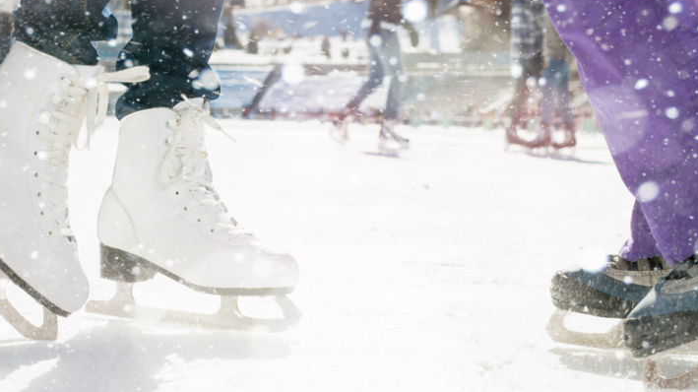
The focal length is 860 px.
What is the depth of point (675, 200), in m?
0.946
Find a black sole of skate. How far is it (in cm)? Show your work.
Pixel: (148, 271)
Endpoints: (100, 261), (289, 293)
Apparent size = sqrt((289 - 100)**2 + (293 - 261)**2) = 192 px
True size ~ 24.5 cm
Distance from the camera = focal length * true size / apparent size = 860 * 24.5 / 192 = 109.7 cm
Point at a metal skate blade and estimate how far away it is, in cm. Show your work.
Pixel: (196, 319)
Endpoints: (88, 305), (298, 321)
Apparent size = sqrt((298 - 88)**2 + (321 - 305)**2) = 211 px
True size ~ 26.6 cm
Distance from the camera = focal length * true size / apparent size = 860 * 26.6 / 211 = 108.4 cm
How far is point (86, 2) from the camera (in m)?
1.095
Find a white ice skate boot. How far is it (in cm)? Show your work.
Pixel: (181, 227)
Endpoints: (122, 120), (238, 327)
Apparent size = sqrt((238 - 122)**2 + (327 - 120)**2) = 237 px
True size ~ 30.4 cm
Distance from the camera = focal length * true size / apparent size = 860 * 30.4 / 237 = 110.3 cm
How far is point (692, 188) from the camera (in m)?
0.935
